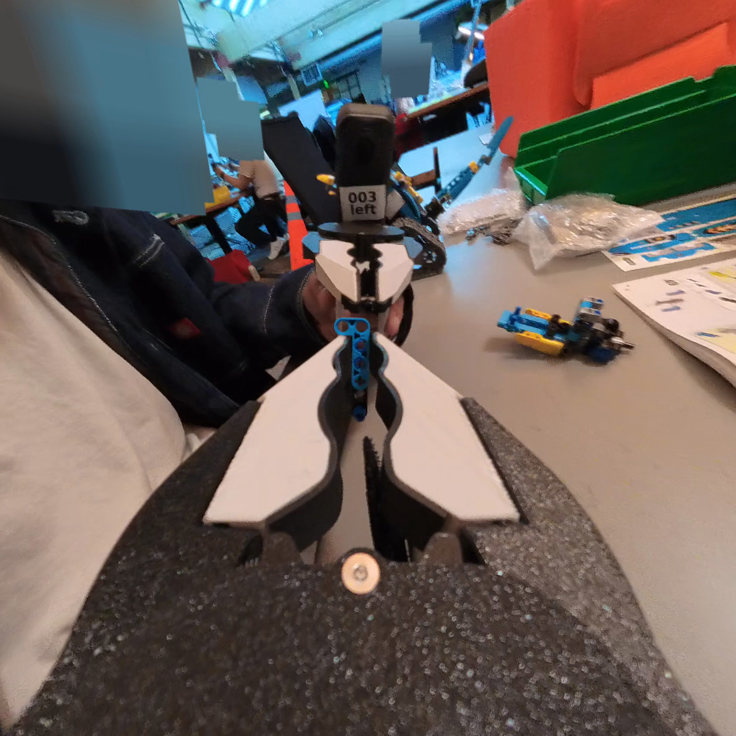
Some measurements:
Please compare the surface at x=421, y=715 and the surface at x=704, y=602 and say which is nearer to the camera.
The closer one is the surface at x=421, y=715.
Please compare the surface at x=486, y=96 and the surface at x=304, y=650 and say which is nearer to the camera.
The closer one is the surface at x=304, y=650.
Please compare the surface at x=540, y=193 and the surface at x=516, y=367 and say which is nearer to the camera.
The closer one is the surface at x=516, y=367.
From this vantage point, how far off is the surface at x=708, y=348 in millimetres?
Depth: 227 mm.
